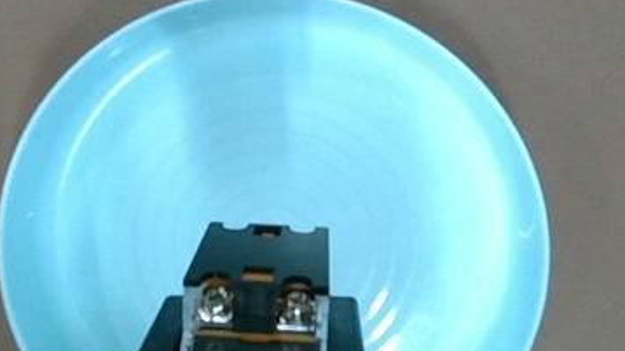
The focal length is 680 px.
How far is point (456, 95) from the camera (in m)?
0.225
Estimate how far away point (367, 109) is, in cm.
23.4
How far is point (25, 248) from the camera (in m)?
0.232
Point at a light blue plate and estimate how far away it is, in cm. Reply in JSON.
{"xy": [301, 109], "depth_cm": 23.5}
